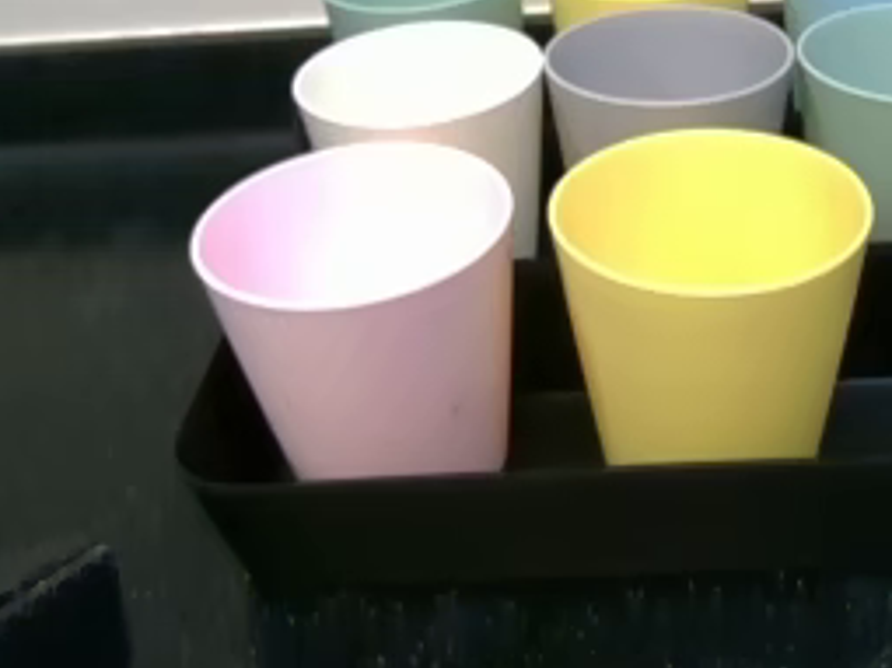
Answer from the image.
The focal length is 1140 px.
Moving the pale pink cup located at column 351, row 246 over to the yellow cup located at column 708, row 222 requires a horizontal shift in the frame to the right.
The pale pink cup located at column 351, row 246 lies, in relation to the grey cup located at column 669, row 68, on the left side of it in the image.
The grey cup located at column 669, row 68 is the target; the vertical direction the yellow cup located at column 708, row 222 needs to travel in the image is up.
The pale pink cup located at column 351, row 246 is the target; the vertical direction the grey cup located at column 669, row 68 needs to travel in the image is down.
